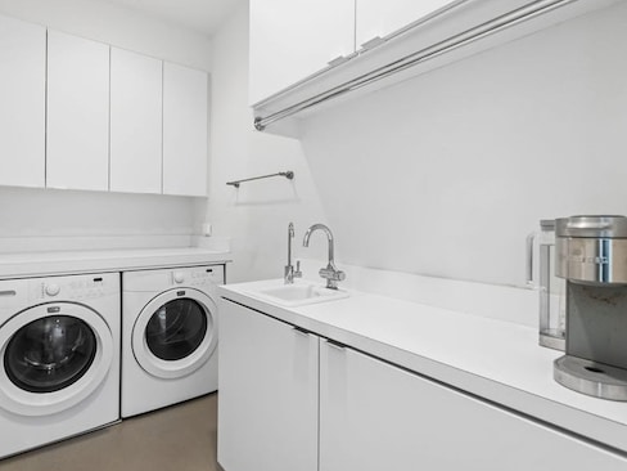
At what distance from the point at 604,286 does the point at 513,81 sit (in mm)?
750

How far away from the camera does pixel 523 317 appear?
1181mm

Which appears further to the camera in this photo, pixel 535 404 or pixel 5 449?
pixel 5 449

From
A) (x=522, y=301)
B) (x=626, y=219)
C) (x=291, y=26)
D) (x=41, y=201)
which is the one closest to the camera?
(x=626, y=219)

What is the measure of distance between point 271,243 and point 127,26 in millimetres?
2032

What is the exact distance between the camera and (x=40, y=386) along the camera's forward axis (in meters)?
1.89

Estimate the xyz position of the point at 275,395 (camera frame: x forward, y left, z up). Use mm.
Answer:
(1319, 142, -576)

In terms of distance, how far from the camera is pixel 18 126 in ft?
6.82

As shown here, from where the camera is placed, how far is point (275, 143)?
2239mm

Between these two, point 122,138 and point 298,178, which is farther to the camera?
point 122,138

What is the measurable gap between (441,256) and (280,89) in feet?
3.24

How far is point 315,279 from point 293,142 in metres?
0.80

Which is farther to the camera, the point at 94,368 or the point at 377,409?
the point at 94,368

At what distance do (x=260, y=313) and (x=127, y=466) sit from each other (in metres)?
1.19

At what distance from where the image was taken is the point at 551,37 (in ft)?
3.62

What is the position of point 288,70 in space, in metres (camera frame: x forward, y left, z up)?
(1.55, 0.11, 0.72)

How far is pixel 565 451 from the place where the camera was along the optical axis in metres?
0.68

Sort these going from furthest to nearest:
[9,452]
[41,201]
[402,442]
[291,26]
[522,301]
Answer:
[41,201] → [9,452] → [291,26] → [522,301] → [402,442]

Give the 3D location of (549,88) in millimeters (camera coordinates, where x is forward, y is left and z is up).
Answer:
(1117, -700, 442)

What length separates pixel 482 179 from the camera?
1281mm

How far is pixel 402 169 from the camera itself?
1.53m

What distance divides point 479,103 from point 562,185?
39 cm

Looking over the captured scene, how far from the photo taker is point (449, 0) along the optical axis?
3.24ft
